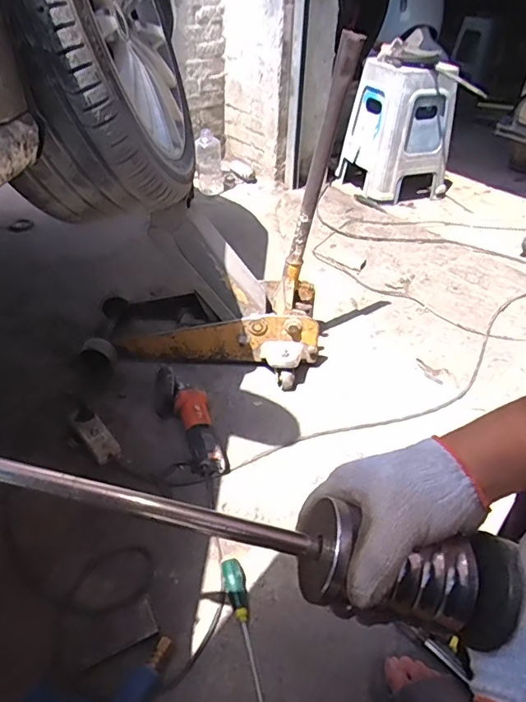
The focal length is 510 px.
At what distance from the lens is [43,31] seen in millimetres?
638

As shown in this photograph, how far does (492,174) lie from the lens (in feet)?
7.31

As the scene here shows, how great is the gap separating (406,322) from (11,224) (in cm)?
144.2

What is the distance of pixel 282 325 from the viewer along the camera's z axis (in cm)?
118.5

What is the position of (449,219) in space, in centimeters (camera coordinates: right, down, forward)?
(71.7, -50.8, 196.3)

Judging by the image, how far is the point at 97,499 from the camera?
0.31 meters

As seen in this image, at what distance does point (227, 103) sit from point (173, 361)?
62.38 inches

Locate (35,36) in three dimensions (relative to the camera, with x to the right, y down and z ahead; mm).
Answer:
(-285, -394, 639)

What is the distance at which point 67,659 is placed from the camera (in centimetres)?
71.1

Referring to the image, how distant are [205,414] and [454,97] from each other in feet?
5.62

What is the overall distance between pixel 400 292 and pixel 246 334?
57.6cm

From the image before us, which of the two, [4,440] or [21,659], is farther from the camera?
[4,440]

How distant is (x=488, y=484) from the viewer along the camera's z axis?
338 mm

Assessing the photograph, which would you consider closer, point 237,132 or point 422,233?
point 422,233

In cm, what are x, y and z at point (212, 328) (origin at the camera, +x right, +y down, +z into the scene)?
(-12.0, -5.4, 120.8)

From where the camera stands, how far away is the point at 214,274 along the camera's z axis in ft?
3.75

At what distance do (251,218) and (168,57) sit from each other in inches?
33.56

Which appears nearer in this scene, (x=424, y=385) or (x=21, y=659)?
(x=21, y=659)

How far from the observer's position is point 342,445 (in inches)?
41.97

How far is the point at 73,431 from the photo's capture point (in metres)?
1.07

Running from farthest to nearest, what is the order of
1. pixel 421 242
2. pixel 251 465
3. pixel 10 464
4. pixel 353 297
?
pixel 421 242 > pixel 353 297 > pixel 251 465 > pixel 10 464

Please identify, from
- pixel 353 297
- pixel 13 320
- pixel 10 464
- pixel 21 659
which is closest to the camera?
pixel 10 464

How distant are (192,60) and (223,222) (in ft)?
2.72
